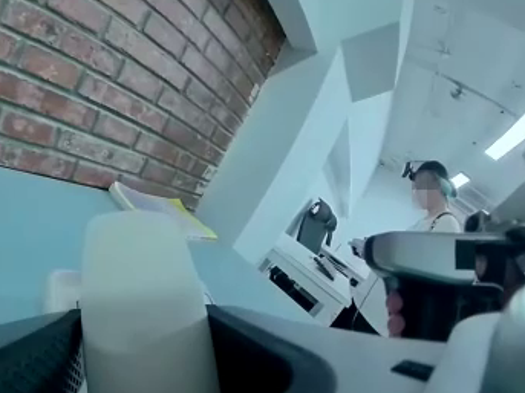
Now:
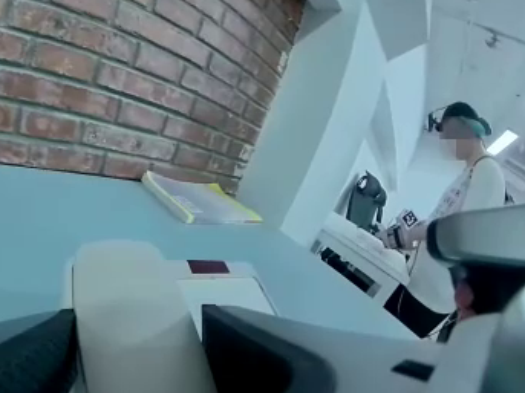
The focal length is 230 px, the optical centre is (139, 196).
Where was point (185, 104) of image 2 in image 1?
[159, 123]
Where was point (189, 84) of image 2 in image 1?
[164, 105]
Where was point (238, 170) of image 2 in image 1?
[199, 188]
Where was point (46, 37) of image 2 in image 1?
[36, 40]
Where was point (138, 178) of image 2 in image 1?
[105, 187]
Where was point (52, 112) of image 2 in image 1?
[31, 115]
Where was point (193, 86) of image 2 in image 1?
[168, 106]
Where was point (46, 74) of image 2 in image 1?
[30, 76]
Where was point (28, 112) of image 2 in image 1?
[7, 111]
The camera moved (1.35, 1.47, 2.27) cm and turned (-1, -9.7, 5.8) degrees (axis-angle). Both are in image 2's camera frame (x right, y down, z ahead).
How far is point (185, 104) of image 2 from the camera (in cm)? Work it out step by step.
In image 1: (159, 123)
Lens distortion: small
With the camera's turn undone = (159, 123) rotated by (1, 9.7, -5.8) degrees = (191, 113)
Parallax in y = 113 − 104 = 9 px, too small to triangulate
Depth ≈ 50.8 cm
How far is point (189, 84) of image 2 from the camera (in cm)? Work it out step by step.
In image 1: (164, 105)
Lens distortion: too large to triangulate
Depth ≈ 48.7 cm
